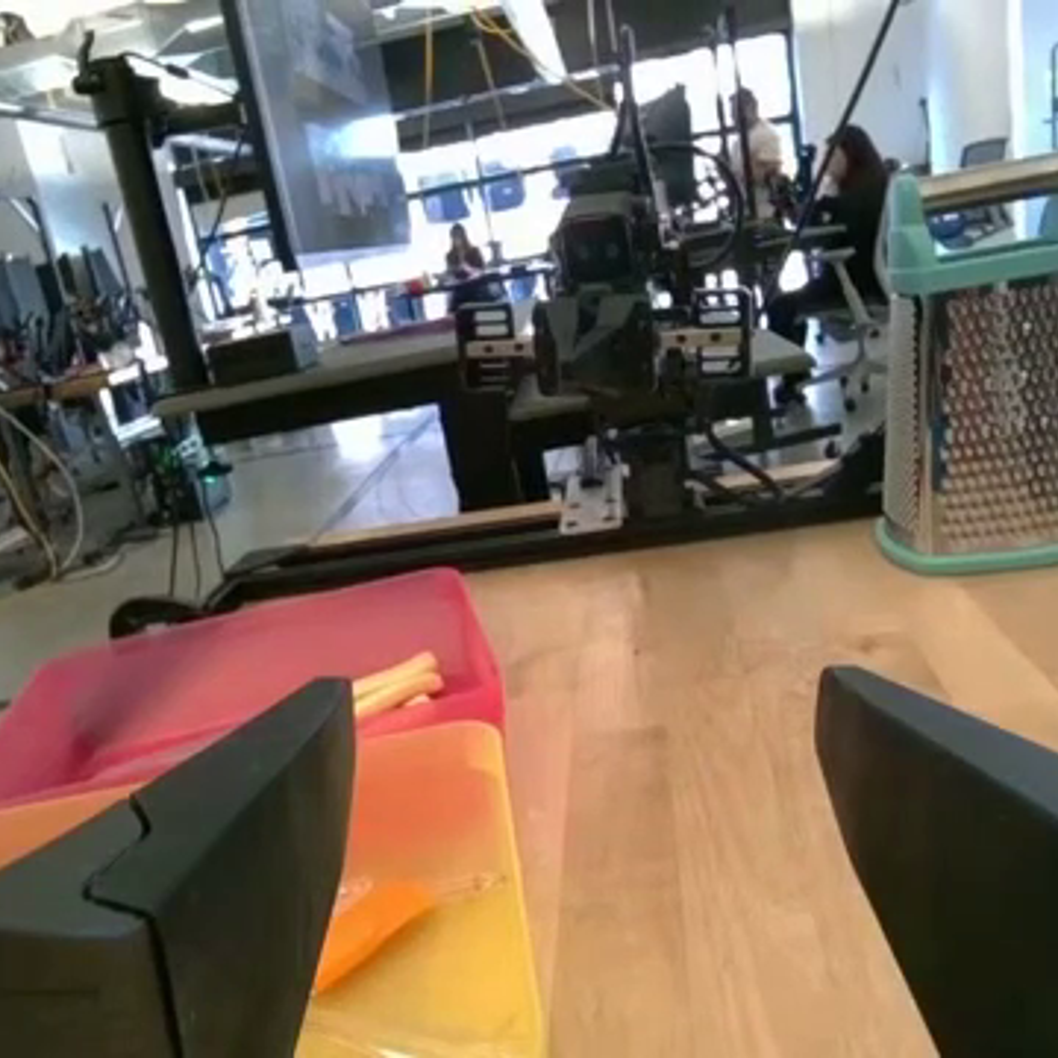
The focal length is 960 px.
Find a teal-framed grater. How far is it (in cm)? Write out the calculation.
Position in the image: (1003, 371)
Edge pixels: (964, 167), (1012, 567)
Size in the image = √((1012 - 964)² + (567 - 167)²) = 403 px
True size ≈ 24.7 cm
Depth = focal length · true size / size in the image = 960 · 24.7 / 403 = 58.8 cm
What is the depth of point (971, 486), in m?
0.602
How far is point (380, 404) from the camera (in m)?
1.134
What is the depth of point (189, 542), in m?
4.402
